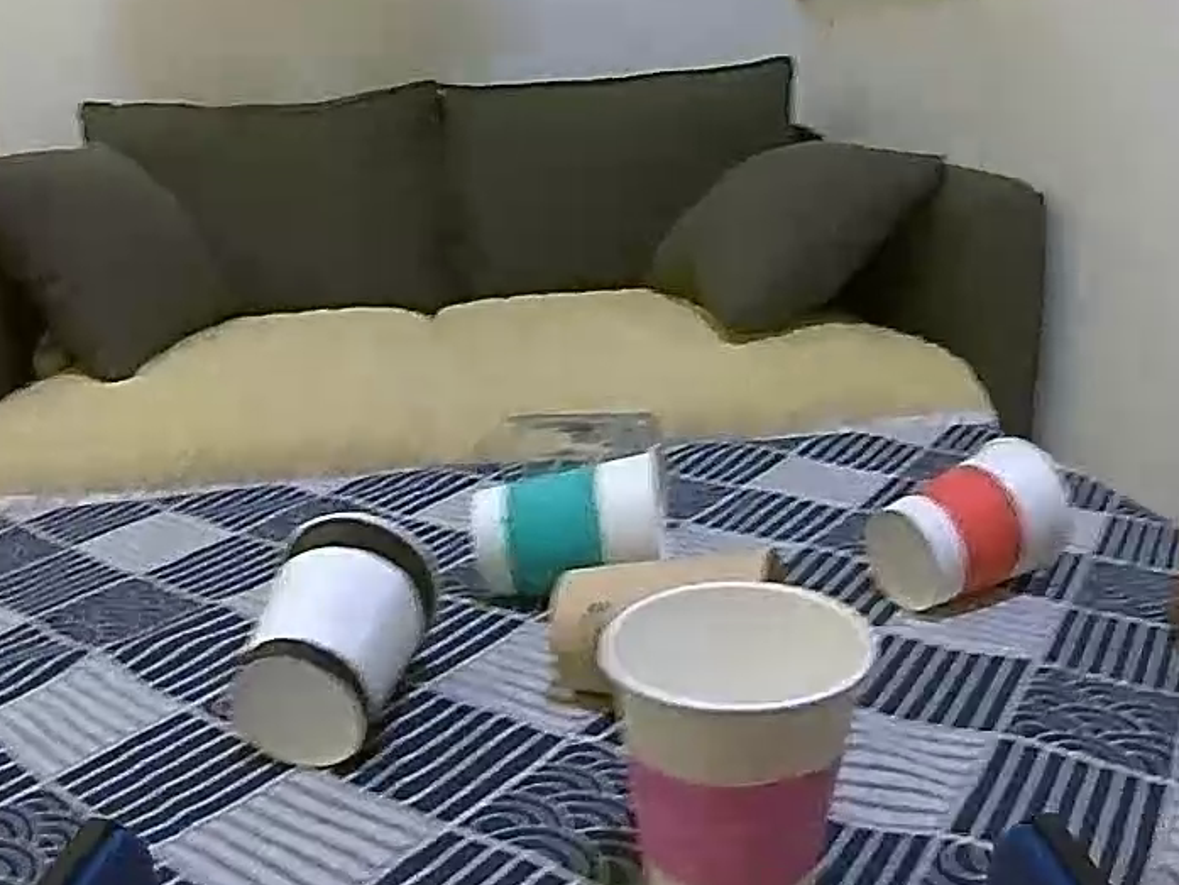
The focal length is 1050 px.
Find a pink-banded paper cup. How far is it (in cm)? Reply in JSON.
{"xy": [734, 752], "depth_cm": 26.3}
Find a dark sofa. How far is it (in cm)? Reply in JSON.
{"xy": [438, 286], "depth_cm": 148.9}
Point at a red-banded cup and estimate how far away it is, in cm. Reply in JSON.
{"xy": [971, 523], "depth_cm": 48.1}
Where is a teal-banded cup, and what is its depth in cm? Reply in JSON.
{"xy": [569, 528], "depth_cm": 49.4}
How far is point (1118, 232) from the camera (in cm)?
97.6
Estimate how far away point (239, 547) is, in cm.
59.5
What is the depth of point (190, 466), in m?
0.968
